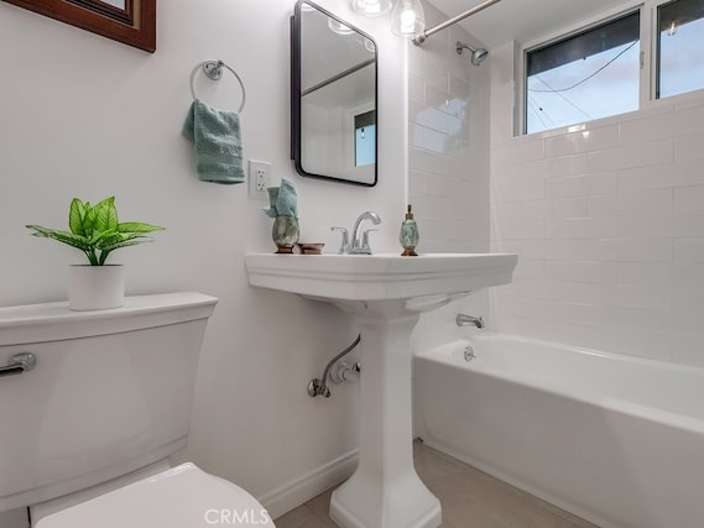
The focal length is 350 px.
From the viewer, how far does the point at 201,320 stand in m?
0.90

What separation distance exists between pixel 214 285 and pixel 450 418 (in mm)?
1238

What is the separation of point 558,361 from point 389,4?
78.9 inches

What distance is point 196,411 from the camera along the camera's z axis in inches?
43.8

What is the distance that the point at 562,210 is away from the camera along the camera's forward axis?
79.5 inches

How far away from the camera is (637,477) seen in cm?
114

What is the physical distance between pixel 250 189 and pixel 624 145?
187 centimetres

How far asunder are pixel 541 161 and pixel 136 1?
205 cm

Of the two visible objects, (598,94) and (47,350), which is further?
(598,94)

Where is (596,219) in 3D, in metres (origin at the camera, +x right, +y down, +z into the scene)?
(1.33, -0.24, 1.90)

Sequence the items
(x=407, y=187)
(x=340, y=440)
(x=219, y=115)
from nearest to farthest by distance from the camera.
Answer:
(x=219, y=115) → (x=340, y=440) → (x=407, y=187)

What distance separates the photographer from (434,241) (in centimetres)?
193

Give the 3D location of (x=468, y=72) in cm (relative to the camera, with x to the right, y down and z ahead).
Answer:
(71, -117, 215)

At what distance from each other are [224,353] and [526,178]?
6.46ft

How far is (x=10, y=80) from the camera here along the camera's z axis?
0.82 metres

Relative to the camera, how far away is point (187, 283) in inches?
42.8

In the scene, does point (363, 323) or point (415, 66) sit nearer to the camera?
point (363, 323)

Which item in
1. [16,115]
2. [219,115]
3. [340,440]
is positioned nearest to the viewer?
[16,115]

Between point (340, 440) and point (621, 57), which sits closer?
point (340, 440)

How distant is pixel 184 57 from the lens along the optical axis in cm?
107

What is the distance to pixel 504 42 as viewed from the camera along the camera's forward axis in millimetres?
2222

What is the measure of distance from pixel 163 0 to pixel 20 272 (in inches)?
33.2

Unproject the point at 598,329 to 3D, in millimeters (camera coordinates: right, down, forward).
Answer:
(1338, 355, 1907)
